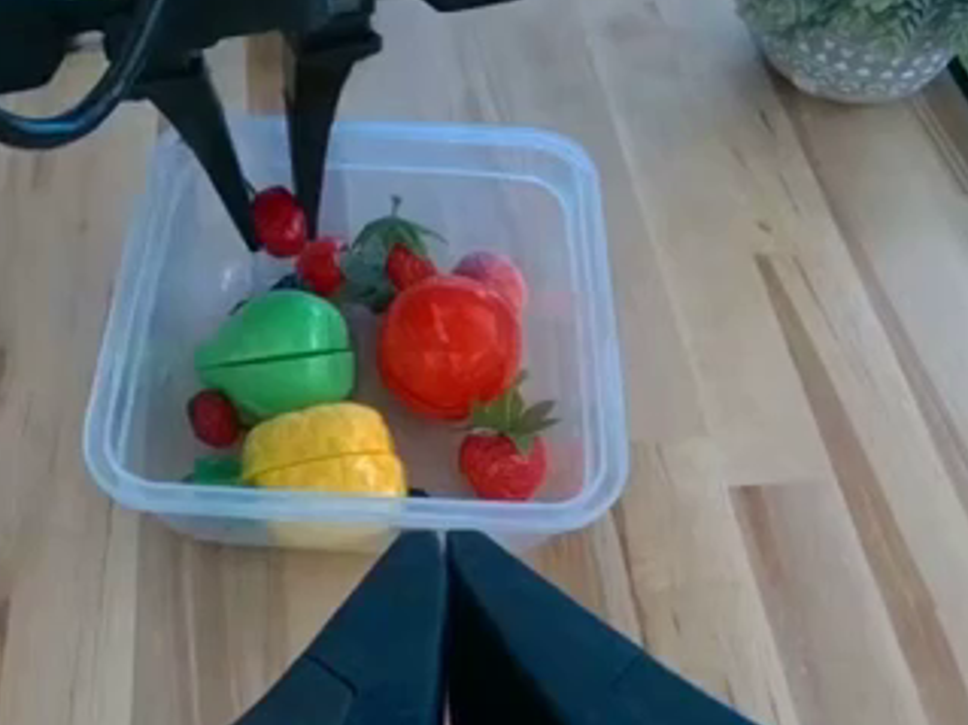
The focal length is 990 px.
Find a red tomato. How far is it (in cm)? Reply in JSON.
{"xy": [450, 335], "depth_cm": 36.1}
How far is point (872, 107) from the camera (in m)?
0.490
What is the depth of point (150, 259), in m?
0.355
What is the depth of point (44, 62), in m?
0.316
